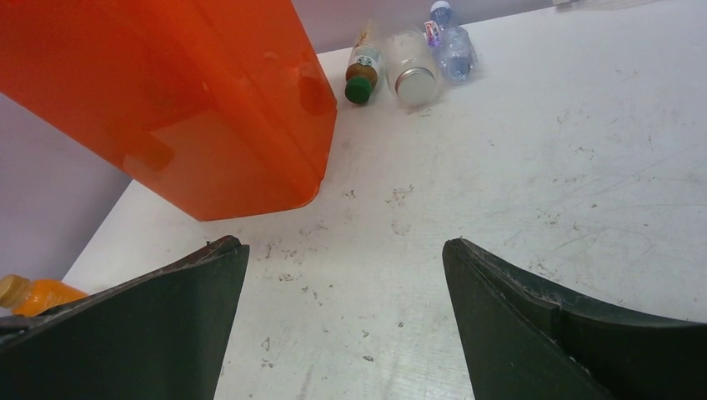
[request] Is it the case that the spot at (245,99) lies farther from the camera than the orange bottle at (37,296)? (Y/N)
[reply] N.
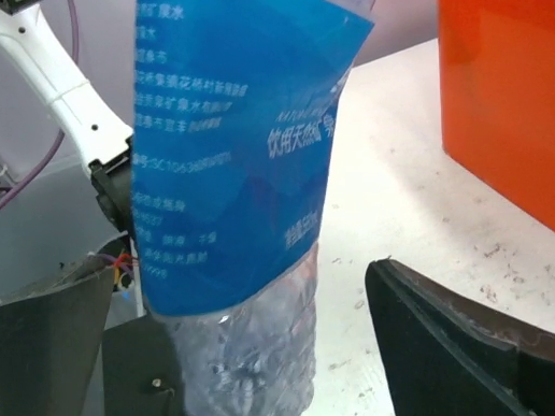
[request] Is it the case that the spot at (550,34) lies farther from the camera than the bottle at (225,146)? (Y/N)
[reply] Y.
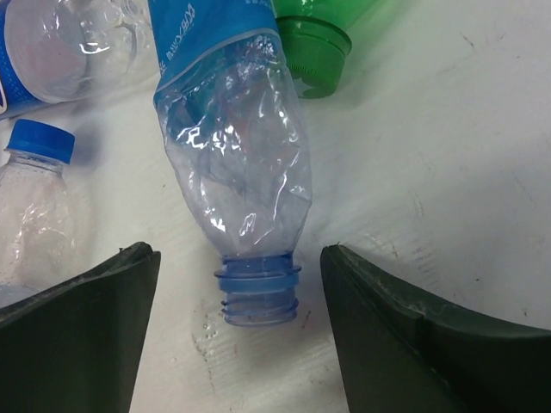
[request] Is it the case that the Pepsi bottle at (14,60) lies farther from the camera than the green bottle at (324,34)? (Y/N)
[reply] Y.
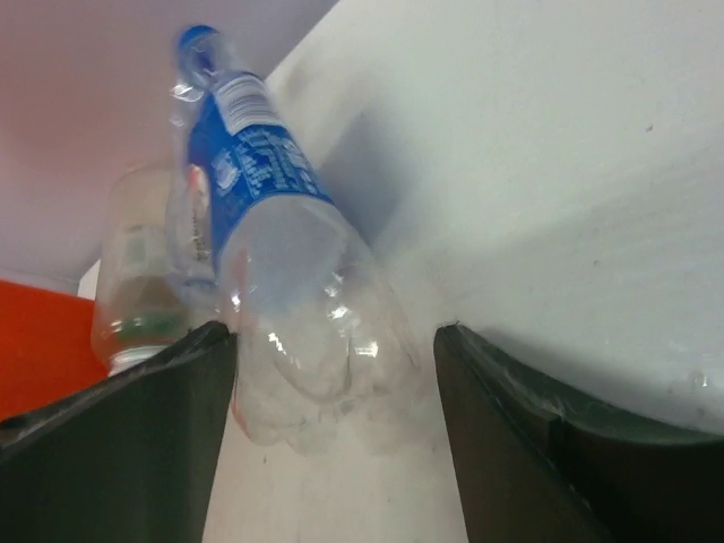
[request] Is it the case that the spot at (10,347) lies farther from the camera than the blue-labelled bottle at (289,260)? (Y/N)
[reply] Y.
